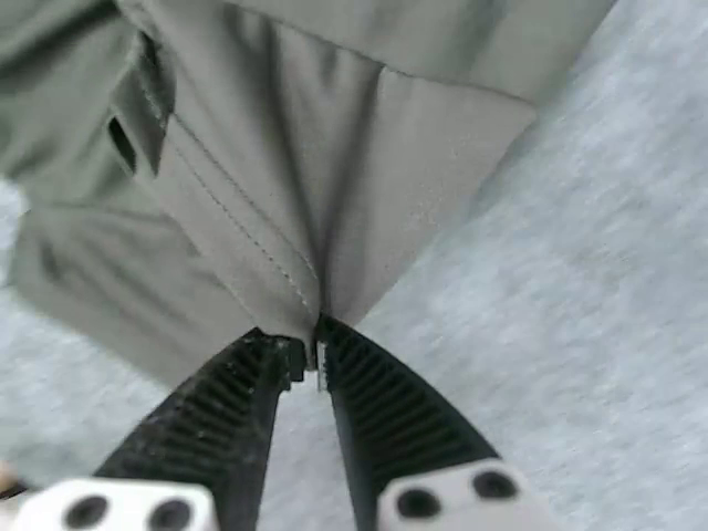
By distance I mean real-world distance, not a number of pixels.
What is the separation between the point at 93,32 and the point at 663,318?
269 mm

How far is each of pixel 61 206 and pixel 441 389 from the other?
18.9cm

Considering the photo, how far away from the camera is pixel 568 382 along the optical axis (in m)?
0.251

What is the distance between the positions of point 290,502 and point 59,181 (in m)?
0.196

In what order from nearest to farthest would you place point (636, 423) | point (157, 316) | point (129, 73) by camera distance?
point (129, 73)
point (157, 316)
point (636, 423)

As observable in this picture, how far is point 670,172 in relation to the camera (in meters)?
0.214

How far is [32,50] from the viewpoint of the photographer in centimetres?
17.5

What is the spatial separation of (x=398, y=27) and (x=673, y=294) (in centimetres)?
17.6

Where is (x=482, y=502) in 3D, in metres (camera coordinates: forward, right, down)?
(0.073, 0.020, 0.035)

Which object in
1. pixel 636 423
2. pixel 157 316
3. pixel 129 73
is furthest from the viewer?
pixel 636 423

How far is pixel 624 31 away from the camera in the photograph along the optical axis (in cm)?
19.2

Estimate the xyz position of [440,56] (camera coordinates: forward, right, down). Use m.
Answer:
(0.181, 0.033, -0.073)

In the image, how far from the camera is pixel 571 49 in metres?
0.179

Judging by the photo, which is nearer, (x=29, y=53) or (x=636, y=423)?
(x=29, y=53)

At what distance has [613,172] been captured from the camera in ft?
0.698

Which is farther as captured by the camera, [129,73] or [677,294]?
[677,294]

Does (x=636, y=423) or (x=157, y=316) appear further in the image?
(x=636, y=423)

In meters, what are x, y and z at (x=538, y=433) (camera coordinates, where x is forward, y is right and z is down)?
(0.262, 0.099, 0.091)

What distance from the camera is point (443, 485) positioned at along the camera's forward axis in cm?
7.6

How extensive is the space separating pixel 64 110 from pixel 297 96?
0.084 metres

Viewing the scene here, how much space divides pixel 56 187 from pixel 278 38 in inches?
4.05

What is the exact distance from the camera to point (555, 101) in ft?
0.659

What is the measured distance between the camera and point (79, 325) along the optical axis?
0.226m
